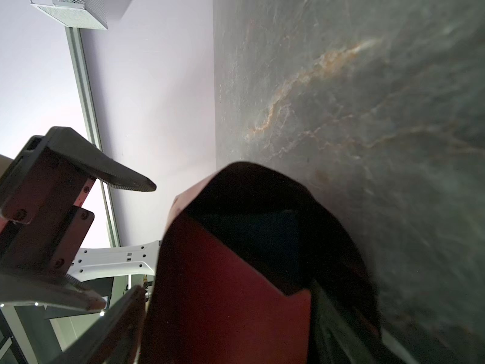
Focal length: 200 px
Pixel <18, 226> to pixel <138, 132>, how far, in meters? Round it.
Somewhere around 0.57 m.
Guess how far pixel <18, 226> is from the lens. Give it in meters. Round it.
That's 0.14 m.
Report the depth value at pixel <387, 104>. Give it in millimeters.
70 mm, roughly.
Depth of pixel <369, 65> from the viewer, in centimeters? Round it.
It's about 8 cm away.
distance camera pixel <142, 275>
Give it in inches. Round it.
Estimated at 19 in.
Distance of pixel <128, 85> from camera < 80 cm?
Yes.
